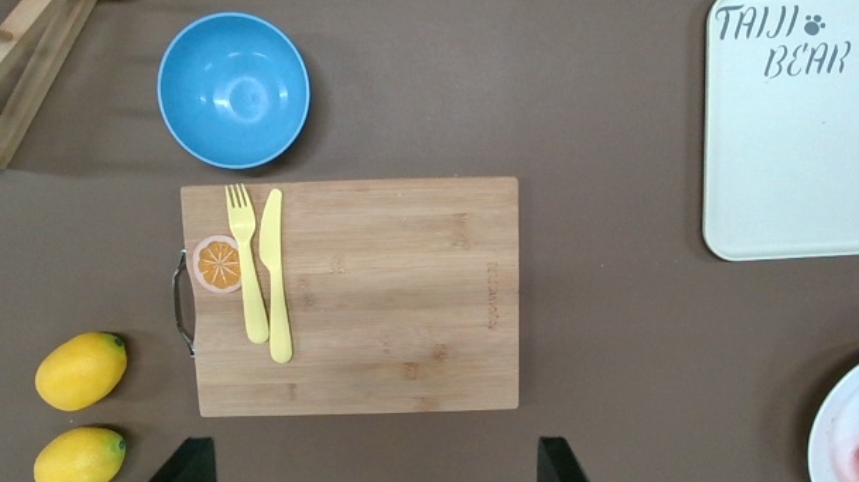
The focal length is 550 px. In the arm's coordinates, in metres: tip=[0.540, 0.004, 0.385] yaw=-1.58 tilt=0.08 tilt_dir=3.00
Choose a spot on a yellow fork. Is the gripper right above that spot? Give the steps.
Yellow fork: pixel (243, 223)
Spot straight below the gripper: (405, 243)
Error right in the image ≈ -0.157 m
Error up in the image ≈ 0.024 m
Image right, in the arm's axes = (cos(yaw), sin(yaw)) = (cos(-1.58), sin(-1.58)) = (-0.009, -1.000)
Image up, in the arm's axes = (-sin(yaw), cos(yaw)) = (1.000, -0.009)
Move = error right × image right + error up × image up = -0.157 × (-0.009, -1.000) + 0.024 × (1.000, -0.009) = (0.025, 0.157) m
Goal = tip + move = (0.540, 0.004) + (0.025, 0.157) = (0.565, 0.161) m
Length of the move = √(0.025² + 0.157²) = 0.159 m
Lined up (within 0.02 m)? 0.159 ≥ 0.02, so no
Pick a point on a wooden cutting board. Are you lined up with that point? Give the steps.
Wooden cutting board: pixel (402, 265)
Spot straight below the gripper: (405, 243)
Error right in the image ≈ -0.004 m
Error up in the image ≈ -0.022 m
Image right, in the arm's axes = (cos(yaw), sin(yaw)) = (cos(-1.58), sin(-1.58)) = (-0.009, -1.000)
Image up, in the arm's axes = (-sin(yaw), cos(yaw)) = (1.000, -0.009)
Move = error right × image right + error up × image up = -0.004 × (-0.009, -1.000) + (-0.022) × (1.000, -0.009) = (-0.022, 0.004) m
Goal = tip + move = (0.540, 0.004) + (-0.022, 0.004) = (0.518, 0.008) m
Length of the move = √((-0.022)² + 0.004²) = 0.022 m
Lined up (within 0.02 m)? 0.022 ≥ 0.02, so no
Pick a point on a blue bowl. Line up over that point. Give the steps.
Blue bowl: pixel (233, 88)
Spot straight below the gripper: (405, 243)
Error right in the image ≈ -0.161 m
Error up in the image ≈ 0.154 m
Image right, in the arm's axes = (cos(yaw), sin(yaw)) = (cos(-1.58), sin(-1.58)) = (-0.009, -1.000)
Image up, in the arm's axes = (-sin(yaw), cos(yaw)) = (1.000, -0.009)
Move = error right × image right + error up × image up = -0.161 × (-0.009, -1.000) + 0.154 × (1.000, -0.009) = (0.155, 0.160) m
Goal = tip + move = (0.540, 0.004) + (0.155, 0.160) = (0.695, 0.164) m
Length of the move = √(0.155² + 0.160²) = 0.223 m
Lined up to begin with (within 0.02 m)? 0.223 ≥ 0.02, so no
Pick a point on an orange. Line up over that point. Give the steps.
Orange: pixel (215, 258)
Spot straight below the gripper: (405, 243)
Error right in the image ≈ -0.189 m
Error up in the image ≈ -0.011 m
Image right, in the arm's axes = (cos(yaw), sin(yaw)) = (cos(-1.58), sin(-1.58)) = (-0.009, -1.000)
Image up, in the arm's axes = (-sin(yaw), cos(yaw)) = (1.000, -0.009)
Move = error right × image right + error up × image up = -0.189 × (-0.009, -1.000) + (-0.011) × (1.000, -0.009) = (-0.009, 0.189) m
Goal = tip + move = (0.540, 0.004) + (-0.009, 0.189) = (0.531, 0.193) m
Length of the move = √((-0.009)² + 0.189²) = 0.189 m
Lined up to begin with (within 0.02 m)? 0.189 ≥ 0.02, so no
